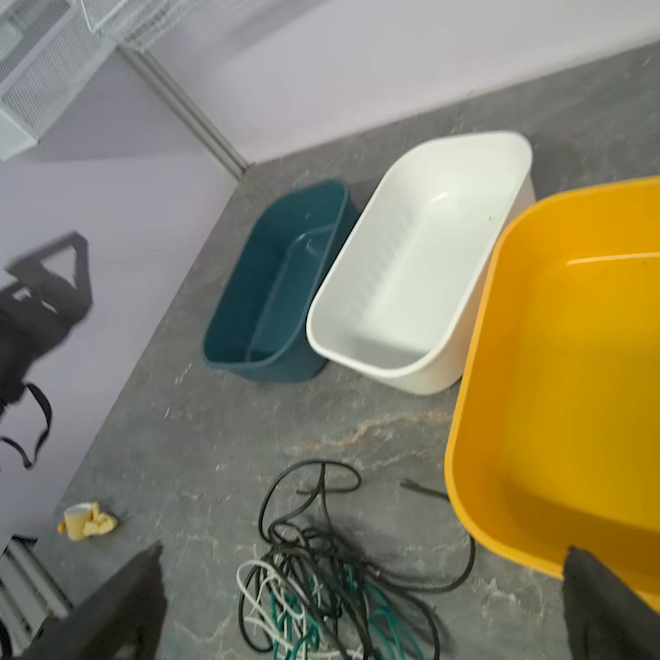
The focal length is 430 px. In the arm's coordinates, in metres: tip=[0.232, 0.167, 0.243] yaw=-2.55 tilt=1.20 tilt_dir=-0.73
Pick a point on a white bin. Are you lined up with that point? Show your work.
White bin: pixel (391, 316)
Where the gripper would land if lowered vertically: (574, 643)
Error right in the image ≈ -0.100 m
Error up in the image ≈ 0.267 m
Image right, in the arm's axes = (cos(yaw), sin(yaw)) = (cos(-2.55), sin(-2.55)) = (-0.830, -0.558)
Image up, in the arm's axes = (-sin(yaw), cos(yaw)) = (0.558, -0.830)
Move = error right × image right + error up × image up = -0.100 × (-0.830, -0.558) + 0.267 × (0.558, -0.830) = (0.232, -0.166) m
Target = tip + move = (0.232, 0.167) + (0.232, -0.166) = (0.464, 0.001) m
Distance to move = √(0.232² + (-0.166)²) = 0.285 m
Lined up (within 0.02 m)? 0.285 ≥ 0.02, so no
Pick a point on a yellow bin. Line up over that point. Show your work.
Yellow bin: pixel (627, 429)
Where the gripper would land if lowered vertically: (574, 643)
Error right in the image ≈ 0.066 m
Error up in the image ≈ 0.107 m
Image right, in the arm's axes = (cos(yaw), sin(yaw)) = (cos(-2.55), sin(-2.55)) = (-0.830, -0.558)
Image up, in the arm's axes = (-sin(yaw), cos(yaw)) = (0.558, -0.830)
Move = error right × image right + error up × image up = 0.066 × (-0.830, -0.558) + 0.107 × (0.558, -0.830) = (0.005, -0.126) m
Target = tip + move = (0.232, 0.167) + (0.005, -0.126) = (0.237, 0.041) m
Distance to move = √(0.005² + (-0.126)²) = 0.126 m
Lined up to begin with (within 0.02 m)? 0.126 ≥ 0.02, so no
